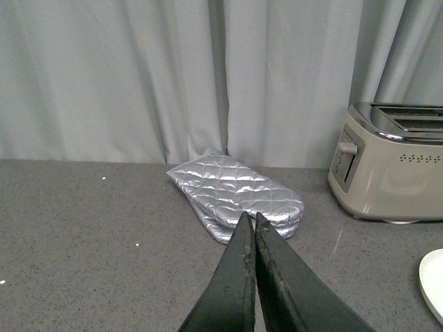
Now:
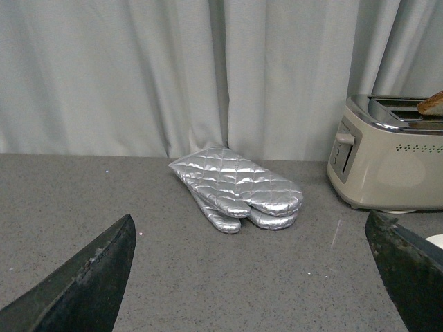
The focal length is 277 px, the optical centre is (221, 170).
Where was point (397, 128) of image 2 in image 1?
[401, 138]
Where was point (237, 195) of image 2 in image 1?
[237, 204]
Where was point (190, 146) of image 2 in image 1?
[188, 152]
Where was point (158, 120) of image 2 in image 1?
[157, 126]
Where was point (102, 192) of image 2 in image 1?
[98, 200]
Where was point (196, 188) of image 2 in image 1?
[194, 197]
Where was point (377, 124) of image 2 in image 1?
[380, 133]
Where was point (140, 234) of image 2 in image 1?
[137, 244]
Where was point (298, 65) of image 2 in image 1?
[299, 71]
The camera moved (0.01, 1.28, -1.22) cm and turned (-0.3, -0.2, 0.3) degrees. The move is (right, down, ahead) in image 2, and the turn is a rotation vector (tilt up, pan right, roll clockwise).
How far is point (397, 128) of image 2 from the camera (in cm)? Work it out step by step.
Same point in image 1: (401, 138)
Lens distortion: small
Without the rotation = (401, 138) rotated by (0.3, 0.2, -0.3) degrees = (402, 136)
Shift in y = 136 - 128 = 8 px, too small to triangulate
Depth ≈ 42.8 cm
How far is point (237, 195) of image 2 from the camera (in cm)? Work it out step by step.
Same point in image 1: (237, 204)
Lens distortion: small
Without the rotation = (237, 204) rotated by (0.3, 0.2, -0.3) degrees = (238, 202)
Shift in y = 202 - 195 = 7 px, too small to triangulate
Depth ≈ 52.0 cm
